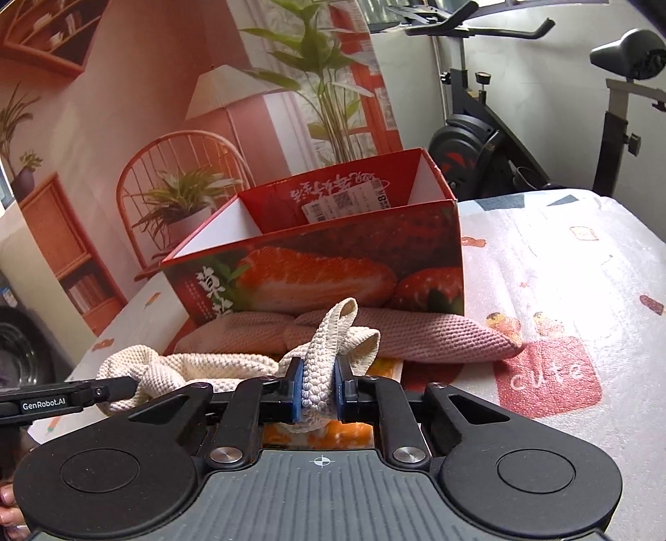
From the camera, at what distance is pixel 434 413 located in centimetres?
7.6

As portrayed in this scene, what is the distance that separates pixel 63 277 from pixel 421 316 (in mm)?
1128

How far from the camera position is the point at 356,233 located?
0.26 metres

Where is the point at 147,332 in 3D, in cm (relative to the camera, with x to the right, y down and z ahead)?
(-30.9, 7.4, 49.0)

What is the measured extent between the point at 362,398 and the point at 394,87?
1.50 m

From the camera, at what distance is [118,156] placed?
28.73 inches

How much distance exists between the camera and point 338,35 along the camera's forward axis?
0.74 m

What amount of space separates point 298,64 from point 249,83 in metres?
0.16

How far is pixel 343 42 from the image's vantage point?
760 mm

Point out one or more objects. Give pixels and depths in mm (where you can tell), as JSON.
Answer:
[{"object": "pink towel", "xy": [416, 333], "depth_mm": 261}, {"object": "cream towel", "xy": [325, 354]}, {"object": "box", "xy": [333, 271], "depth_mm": 282}, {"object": "worktop cover", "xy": [550, 375], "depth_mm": 207}]

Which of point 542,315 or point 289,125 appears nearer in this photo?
point 542,315

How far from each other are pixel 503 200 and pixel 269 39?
79.0 centimetres

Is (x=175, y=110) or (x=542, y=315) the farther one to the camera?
(x=175, y=110)

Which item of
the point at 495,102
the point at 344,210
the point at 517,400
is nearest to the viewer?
the point at 517,400

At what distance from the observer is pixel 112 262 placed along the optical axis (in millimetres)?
864

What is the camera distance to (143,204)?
0.83 m

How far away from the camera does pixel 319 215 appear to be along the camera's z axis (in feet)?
1.66

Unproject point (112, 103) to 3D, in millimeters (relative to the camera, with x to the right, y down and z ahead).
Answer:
(-623, -559, 646)
